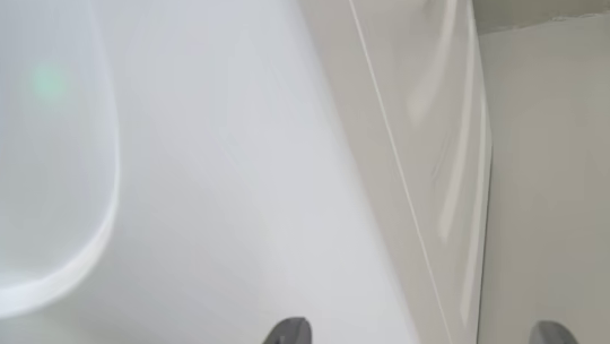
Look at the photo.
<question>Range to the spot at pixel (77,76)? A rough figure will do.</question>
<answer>The camera is 0.25 meters from the spot at pixel (77,76).</answer>
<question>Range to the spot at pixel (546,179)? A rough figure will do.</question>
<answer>The camera is 0.59 meters from the spot at pixel (546,179).</answer>
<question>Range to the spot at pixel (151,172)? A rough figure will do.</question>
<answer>The camera is 0.26 meters from the spot at pixel (151,172).</answer>
